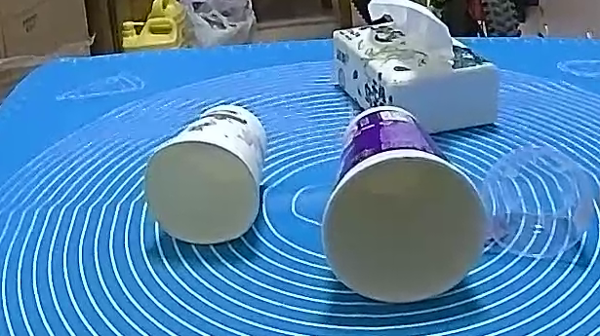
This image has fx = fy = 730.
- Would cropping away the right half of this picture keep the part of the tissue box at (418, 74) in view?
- no
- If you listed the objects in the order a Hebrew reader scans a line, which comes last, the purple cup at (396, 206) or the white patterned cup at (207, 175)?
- the white patterned cup
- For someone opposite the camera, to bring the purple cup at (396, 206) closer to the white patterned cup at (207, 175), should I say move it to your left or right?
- right
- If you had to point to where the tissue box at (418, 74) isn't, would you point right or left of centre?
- left
